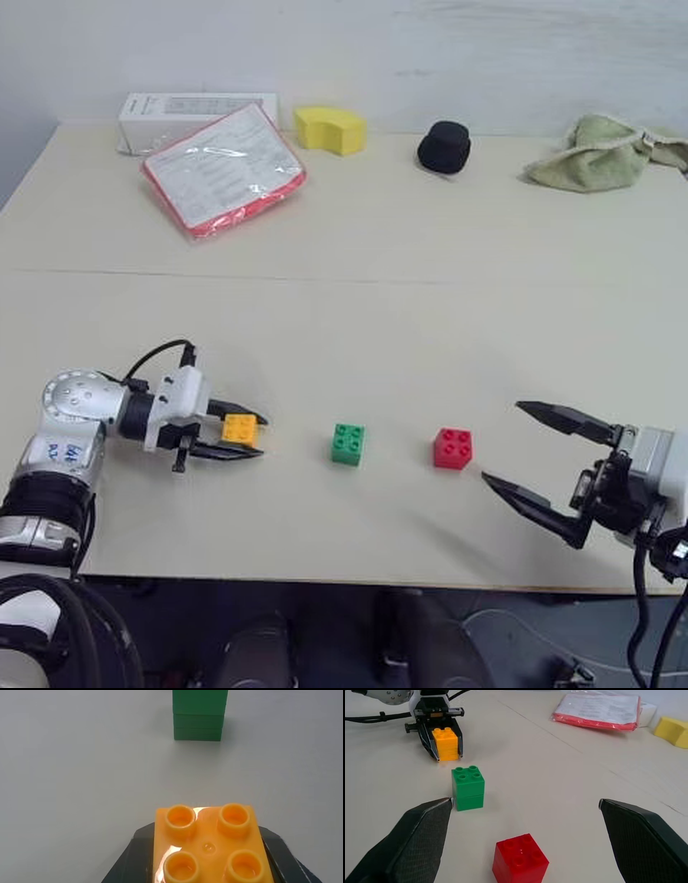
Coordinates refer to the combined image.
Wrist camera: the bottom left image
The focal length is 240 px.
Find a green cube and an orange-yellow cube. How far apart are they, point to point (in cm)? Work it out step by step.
Green cube: at (200, 702), depth ~ 13.6 cm
Orange-yellow cube: at (212, 868), depth ~ 6.5 cm
Difference in the image plane ~ 7.9 cm
Depth difference = 13.6 - 6.5 = 7.1 cm
Distance = sqrt(difference in the image plane**2 + depth difference**2) = sqrt(7.9**2 + 7.1**2) = 10.6 cm
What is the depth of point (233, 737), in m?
0.155
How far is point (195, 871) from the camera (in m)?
0.060
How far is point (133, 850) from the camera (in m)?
0.072
